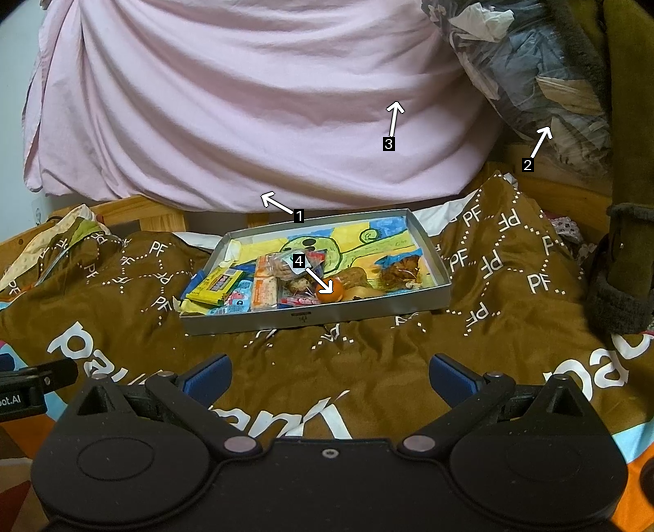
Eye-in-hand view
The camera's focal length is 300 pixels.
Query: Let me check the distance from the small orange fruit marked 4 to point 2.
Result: About 412 millimetres
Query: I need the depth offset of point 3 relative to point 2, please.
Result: About 202 millimetres
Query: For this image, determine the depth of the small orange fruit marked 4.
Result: About 364 millimetres
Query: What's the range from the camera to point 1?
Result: About 565 millimetres
